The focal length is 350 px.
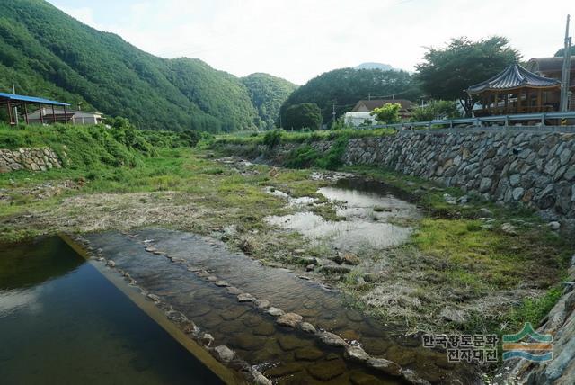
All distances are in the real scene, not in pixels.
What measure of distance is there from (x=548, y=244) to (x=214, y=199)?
14048 mm

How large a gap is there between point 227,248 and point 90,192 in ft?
44.4

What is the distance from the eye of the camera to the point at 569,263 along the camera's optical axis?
800 cm

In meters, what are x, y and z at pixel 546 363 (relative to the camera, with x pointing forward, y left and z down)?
(3.52, -2.62, 1.73)

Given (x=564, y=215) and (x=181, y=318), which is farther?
(x=564, y=215)

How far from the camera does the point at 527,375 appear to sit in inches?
155

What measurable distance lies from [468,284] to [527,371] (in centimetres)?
357

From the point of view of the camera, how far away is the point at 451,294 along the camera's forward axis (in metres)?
7.08

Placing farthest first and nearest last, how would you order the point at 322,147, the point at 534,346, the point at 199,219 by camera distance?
1. the point at 322,147
2. the point at 199,219
3. the point at 534,346

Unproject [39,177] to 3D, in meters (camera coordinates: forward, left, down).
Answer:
(21.62, 15.40, -0.92)

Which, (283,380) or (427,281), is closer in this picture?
(283,380)

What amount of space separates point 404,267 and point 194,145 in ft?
209

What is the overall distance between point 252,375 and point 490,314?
432cm

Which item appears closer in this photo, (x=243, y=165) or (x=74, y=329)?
(x=74, y=329)

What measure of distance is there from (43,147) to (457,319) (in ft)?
88.9

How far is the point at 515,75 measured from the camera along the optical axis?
20.6m

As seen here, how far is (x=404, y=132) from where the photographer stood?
27.0 m

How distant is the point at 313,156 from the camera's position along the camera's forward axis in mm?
36094

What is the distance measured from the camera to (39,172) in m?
22.4

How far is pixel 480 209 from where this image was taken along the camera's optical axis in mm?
13383

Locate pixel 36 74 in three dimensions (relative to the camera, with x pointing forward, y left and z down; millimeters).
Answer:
(74250, 53450, -25147)

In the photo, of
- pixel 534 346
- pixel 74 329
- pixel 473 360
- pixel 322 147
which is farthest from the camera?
pixel 322 147

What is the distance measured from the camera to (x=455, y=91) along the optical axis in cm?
3422
